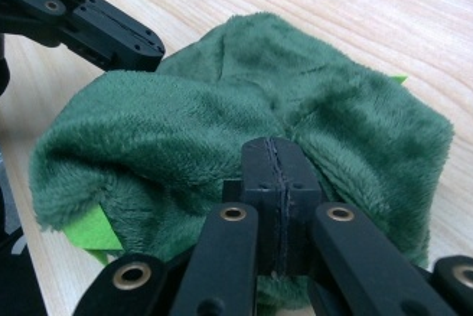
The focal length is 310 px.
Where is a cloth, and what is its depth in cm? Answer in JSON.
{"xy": [137, 153], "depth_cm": 9.1}
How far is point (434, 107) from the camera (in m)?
0.18
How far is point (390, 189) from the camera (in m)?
0.10
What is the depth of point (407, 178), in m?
0.11
